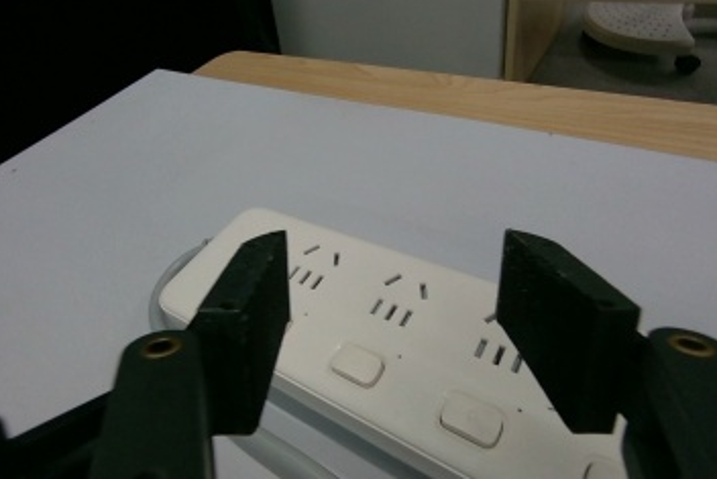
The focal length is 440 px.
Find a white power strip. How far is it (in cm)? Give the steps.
Position in the image: (400, 361)
Endpoints: (363, 435), (457, 273)
Apparent size = sqrt((457 - 363)^2 + (435 - 273)^2) = 187 px
True size: about 7.0 cm
Distance from the camera = focal length * true size / apparent size = 440 * 7.0 / 187 = 16.5 cm
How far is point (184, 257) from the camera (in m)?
0.252
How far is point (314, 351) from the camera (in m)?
0.162
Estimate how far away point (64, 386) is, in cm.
20.5
